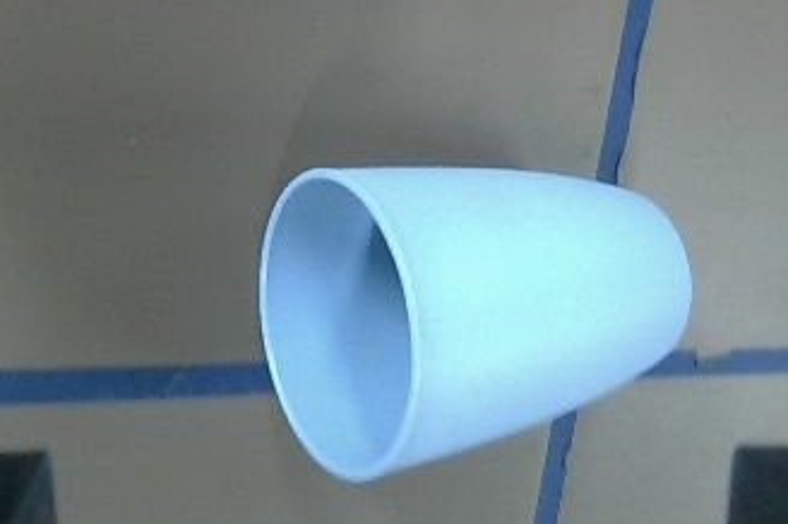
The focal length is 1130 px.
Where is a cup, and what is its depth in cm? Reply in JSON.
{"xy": [450, 304], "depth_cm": 26.1}
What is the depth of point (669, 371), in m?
0.397
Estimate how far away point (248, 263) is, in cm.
32.0
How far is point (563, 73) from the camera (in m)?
0.351
